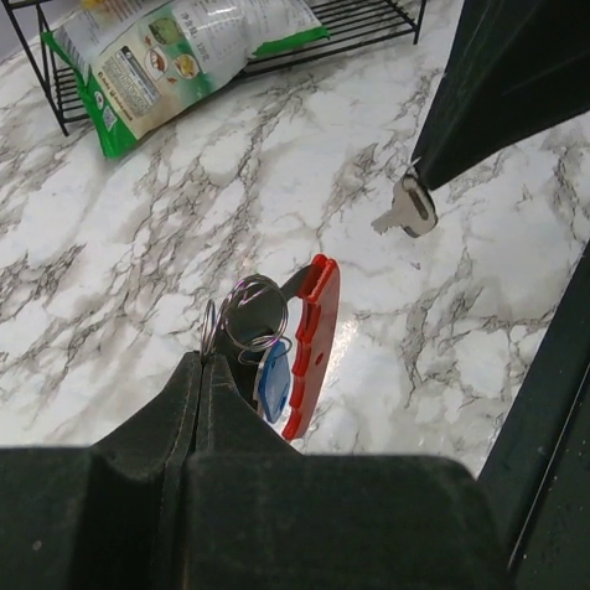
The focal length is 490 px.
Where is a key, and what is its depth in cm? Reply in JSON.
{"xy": [412, 211], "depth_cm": 20.4}
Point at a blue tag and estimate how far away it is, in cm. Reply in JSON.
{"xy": [277, 377], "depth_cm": 17.7}
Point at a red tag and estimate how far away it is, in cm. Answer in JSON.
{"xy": [320, 285], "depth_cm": 19.4}
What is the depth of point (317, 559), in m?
0.03
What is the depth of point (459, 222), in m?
0.43
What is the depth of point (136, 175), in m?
0.50
